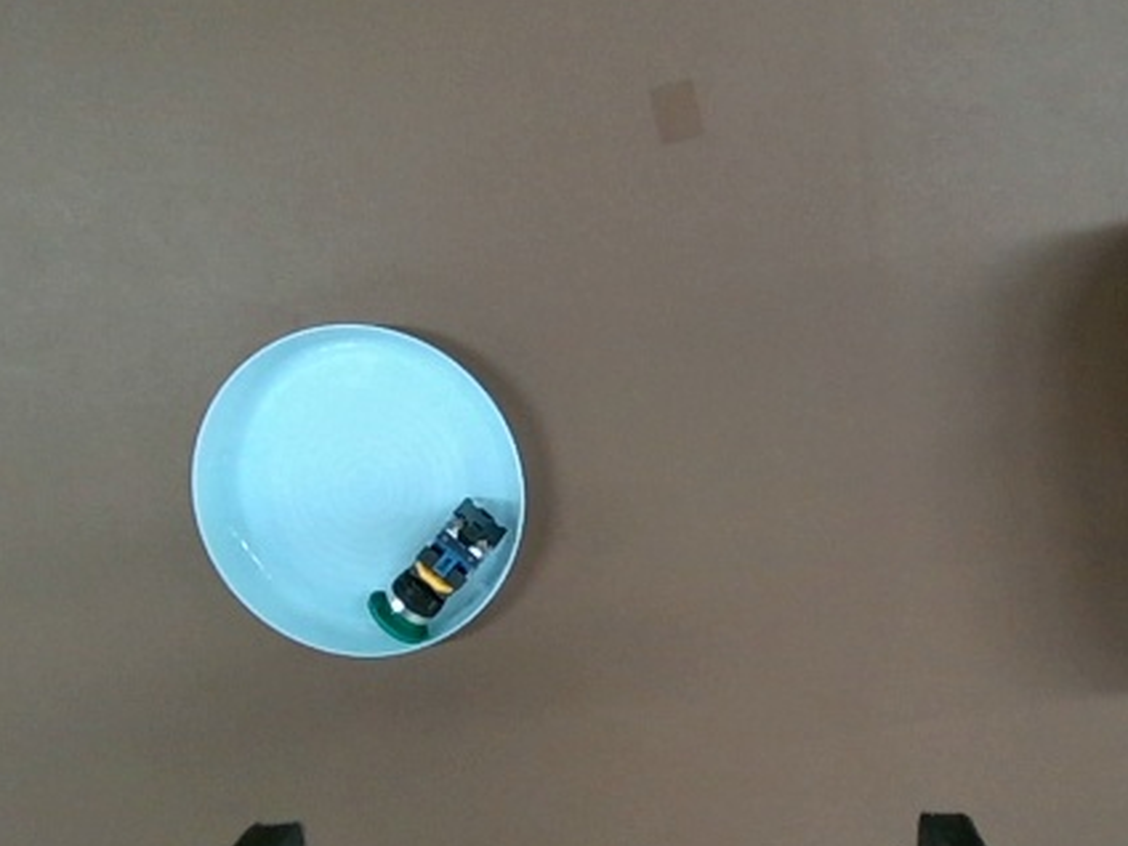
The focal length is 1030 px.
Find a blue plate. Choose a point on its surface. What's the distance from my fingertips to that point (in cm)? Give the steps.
Where the fingertips would meet: at (619, 835), depth ~ 16.4 cm
Blue plate: at (341, 445), depth ~ 57.5 cm
Forward = object depth - fingertip depth = 57.5 - 16.4 = 41.1 cm
Right of the fingertips ~ -18.1 cm
Down from the fingertips ~ -6.2 cm
Total distance = sqrt(forward**2 + right**2 + down**2) = sqrt(41.1**2 + (-18.1)**2 + (-6.2)**2) = 45.3 cm
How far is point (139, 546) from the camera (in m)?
0.594
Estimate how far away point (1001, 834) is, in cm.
58.9
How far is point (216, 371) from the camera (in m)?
0.576
